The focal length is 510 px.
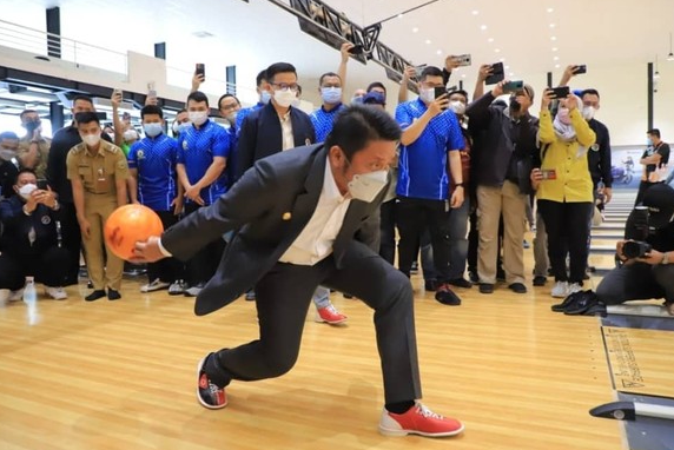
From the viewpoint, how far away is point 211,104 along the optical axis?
1446 cm

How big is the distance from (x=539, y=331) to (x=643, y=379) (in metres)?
0.75

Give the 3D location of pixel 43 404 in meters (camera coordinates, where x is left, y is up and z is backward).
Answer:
(1.20, -0.73, -2.09)

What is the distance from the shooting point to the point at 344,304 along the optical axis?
3698 millimetres

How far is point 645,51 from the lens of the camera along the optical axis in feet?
47.0

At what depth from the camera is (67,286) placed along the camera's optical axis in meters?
4.70

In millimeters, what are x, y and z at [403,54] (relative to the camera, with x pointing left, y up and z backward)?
(-1905, 4876, -14627)

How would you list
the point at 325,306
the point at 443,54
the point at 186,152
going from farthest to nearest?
the point at 443,54
the point at 186,152
the point at 325,306

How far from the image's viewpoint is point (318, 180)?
63.5 inches

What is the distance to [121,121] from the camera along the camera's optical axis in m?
5.63

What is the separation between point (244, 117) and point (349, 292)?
6.45 ft

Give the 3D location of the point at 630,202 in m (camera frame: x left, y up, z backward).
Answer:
(-8.76, 0.69, -15.31)

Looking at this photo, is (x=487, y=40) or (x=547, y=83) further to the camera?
(x=547, y=83)

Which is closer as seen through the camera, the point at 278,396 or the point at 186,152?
the point at 278,396

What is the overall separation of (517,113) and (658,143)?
6.34 meters

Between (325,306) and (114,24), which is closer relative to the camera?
(325,306)

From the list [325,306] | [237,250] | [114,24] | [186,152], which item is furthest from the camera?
[114,24]

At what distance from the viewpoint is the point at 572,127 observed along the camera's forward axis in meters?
3.58

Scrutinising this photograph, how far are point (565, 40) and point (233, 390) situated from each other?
1365 centimetres

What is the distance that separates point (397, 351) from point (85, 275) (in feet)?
15.3

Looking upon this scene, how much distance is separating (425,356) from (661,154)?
23.2ft

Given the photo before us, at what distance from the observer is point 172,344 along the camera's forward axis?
2856 millimetres

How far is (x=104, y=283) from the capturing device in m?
4.25
